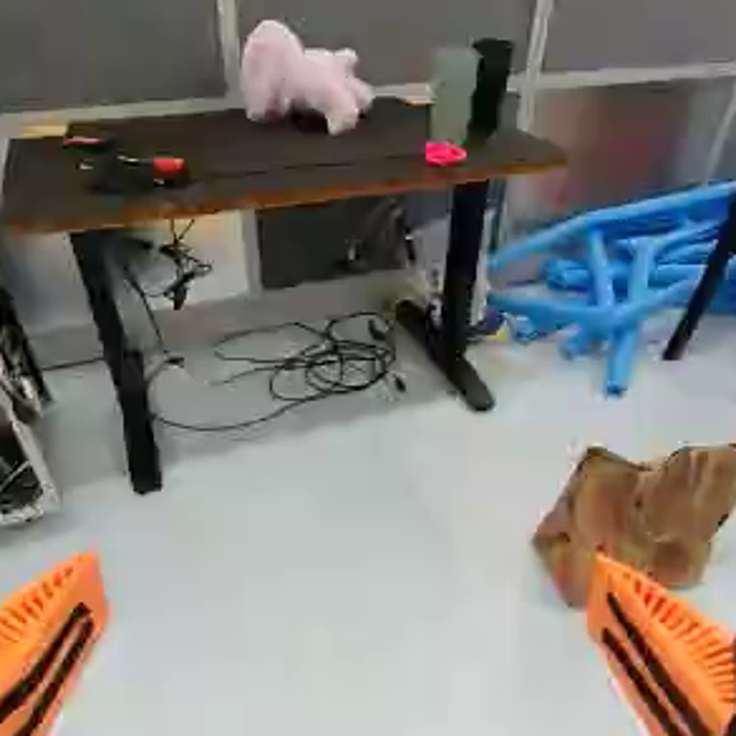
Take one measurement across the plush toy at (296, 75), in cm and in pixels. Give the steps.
True span ≈ 28.1 cm
Edge pixels: (243, 67), (370, 87)
Span in the image = sqrt((370 - 243)^2 + (87 - 67)^2) = 129 px
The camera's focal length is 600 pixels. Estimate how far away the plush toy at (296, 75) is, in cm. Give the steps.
Distance from the camera = focal length * true span / span in the image = 600 * 28.1 / 129 = 130.7 cm
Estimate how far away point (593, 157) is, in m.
1.957
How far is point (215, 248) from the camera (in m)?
1.716
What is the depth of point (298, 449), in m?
1.489
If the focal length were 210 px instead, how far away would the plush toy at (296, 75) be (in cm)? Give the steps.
Distance from the camera = focal length * true span / span in the image = 210 * 28.1 / 129 = 45.7 cm
